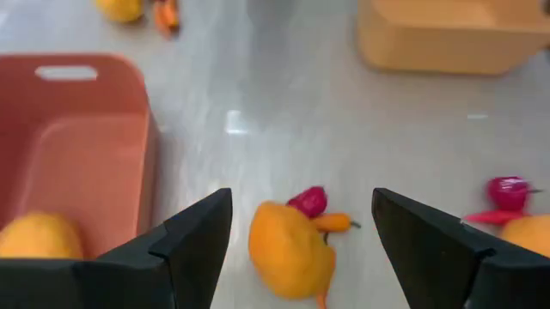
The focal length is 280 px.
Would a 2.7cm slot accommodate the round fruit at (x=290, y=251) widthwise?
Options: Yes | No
No
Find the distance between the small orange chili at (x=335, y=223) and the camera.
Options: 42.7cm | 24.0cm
24.0cm
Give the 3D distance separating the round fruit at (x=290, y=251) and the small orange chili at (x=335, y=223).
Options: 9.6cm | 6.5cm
6.5cm
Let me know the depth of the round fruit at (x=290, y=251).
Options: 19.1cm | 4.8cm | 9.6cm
19.1cm
